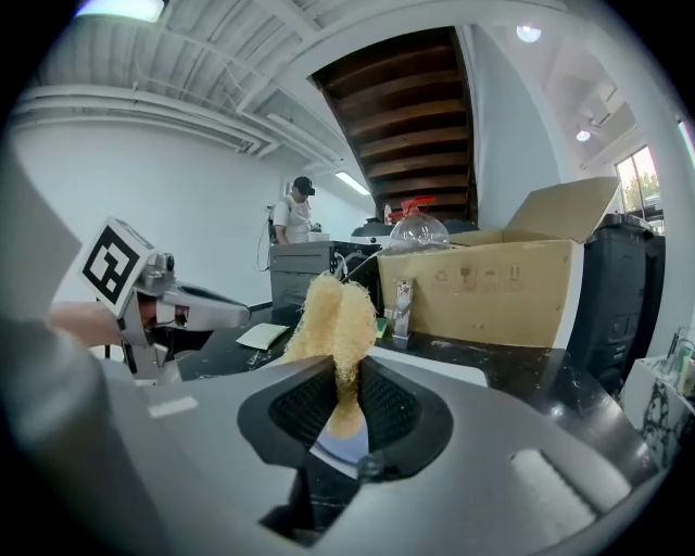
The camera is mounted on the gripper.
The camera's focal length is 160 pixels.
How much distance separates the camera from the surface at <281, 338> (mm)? Roughly 411mm
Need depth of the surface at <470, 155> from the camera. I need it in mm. Roughly 1157mm
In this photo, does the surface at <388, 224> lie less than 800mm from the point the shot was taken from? No
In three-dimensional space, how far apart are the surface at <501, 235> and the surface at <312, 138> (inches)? Roughly 90.9in
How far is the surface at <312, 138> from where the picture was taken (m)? Roughly 1.754m
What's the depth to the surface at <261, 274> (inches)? Roughly 87.7in
